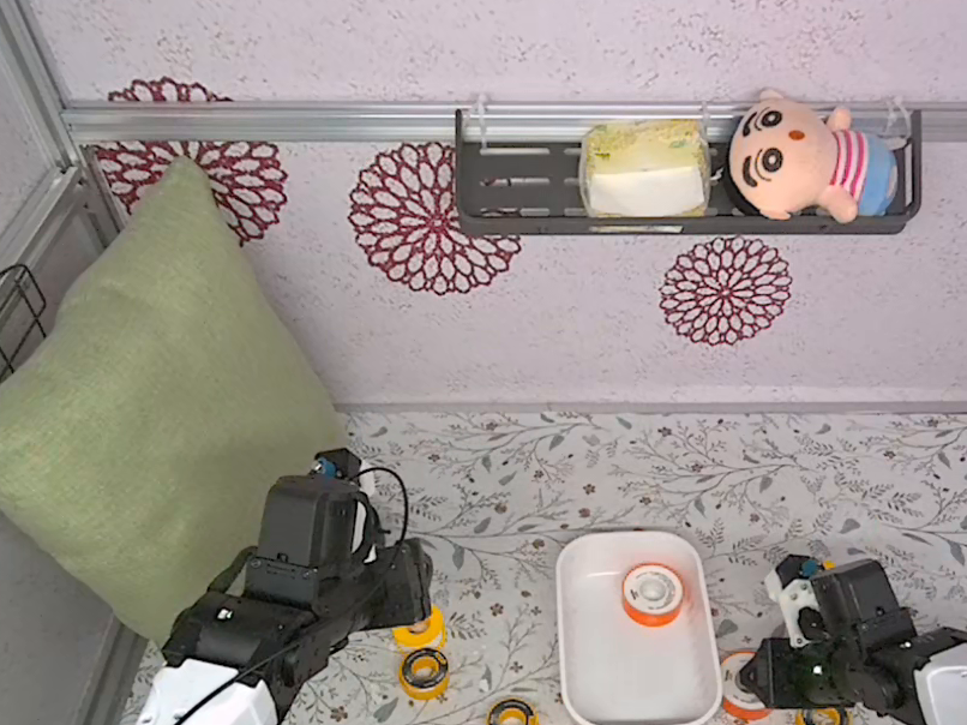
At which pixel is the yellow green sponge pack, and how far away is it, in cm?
(628, 169), 91.6 cm
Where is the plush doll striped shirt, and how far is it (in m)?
(786, 159), 0.862 m
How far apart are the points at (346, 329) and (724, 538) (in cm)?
57.0
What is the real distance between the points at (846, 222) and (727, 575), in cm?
41.7
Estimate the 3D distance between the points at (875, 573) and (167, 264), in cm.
72.2
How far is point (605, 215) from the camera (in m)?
0.923
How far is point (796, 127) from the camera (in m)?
0.865
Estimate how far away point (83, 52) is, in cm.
90.5
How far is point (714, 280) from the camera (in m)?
1.146
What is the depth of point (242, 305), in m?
0.931
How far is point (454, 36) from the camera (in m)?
0.898
